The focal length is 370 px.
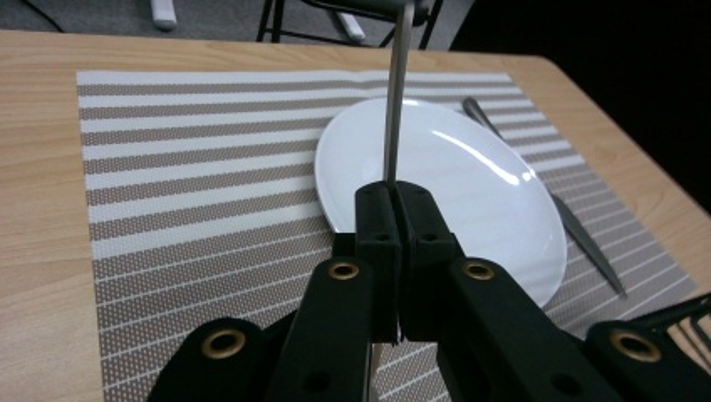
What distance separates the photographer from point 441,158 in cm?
31.1

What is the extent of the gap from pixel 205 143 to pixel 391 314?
212 millimetres

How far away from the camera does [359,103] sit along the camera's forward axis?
0.983ft

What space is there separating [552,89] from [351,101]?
1.025 feet

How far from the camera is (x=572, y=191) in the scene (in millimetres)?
355

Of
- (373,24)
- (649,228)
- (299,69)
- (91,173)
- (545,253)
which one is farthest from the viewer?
(373,24)

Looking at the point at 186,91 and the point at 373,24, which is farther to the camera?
the point at 373,24

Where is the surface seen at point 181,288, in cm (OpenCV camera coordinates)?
(-9.1, 4.6, 18.9)

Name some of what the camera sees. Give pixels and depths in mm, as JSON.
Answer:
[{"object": "long dull blade", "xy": [577, 238], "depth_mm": 309}]

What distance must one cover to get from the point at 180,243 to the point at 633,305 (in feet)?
1.10

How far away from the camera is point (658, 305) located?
29.8 cm

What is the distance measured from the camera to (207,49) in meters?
0.31

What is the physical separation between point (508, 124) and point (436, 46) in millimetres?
1596

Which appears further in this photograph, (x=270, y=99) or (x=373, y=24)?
(x=373, y=24)

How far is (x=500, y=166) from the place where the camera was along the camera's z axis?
324 millimetres

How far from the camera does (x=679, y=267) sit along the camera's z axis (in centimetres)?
33.8

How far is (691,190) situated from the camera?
1051 mm

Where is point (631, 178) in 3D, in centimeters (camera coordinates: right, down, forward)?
(31.2, -2.6, 40.8)
